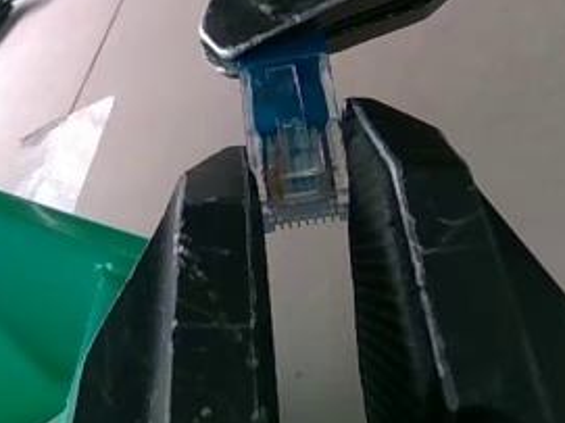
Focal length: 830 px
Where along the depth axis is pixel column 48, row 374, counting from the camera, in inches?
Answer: Depth: 9.4 in.
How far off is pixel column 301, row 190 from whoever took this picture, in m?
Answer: Depth: 0.091 m.
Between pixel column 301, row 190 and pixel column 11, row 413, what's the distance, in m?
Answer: I'd say 0.190 m.
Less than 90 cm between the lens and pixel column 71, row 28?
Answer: Yes.
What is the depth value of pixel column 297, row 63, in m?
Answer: Looks like 0.097 m.
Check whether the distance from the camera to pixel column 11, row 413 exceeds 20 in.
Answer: No.
